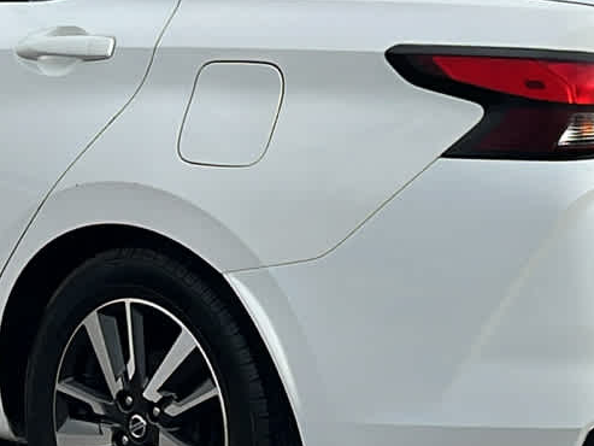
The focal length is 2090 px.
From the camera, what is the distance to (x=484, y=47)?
11.6ft

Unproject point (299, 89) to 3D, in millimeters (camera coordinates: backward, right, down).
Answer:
(-3709, 4, -236)

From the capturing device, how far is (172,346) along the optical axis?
391 centimetres

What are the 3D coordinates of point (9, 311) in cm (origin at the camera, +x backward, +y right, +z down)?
(-419, -58, 18)

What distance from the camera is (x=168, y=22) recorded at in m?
3.95

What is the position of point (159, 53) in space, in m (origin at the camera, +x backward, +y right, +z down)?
(-3.92, -0.26, -0.32)

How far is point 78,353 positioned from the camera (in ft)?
13.4

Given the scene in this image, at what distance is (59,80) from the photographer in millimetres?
4086

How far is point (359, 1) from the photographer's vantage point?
373 centimetres

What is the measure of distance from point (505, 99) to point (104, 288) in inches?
36.7

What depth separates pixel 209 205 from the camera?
3.76 meters

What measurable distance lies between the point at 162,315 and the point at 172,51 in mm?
496

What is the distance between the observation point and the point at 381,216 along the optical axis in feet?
11.7

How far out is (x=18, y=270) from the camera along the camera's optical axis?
4133 mm
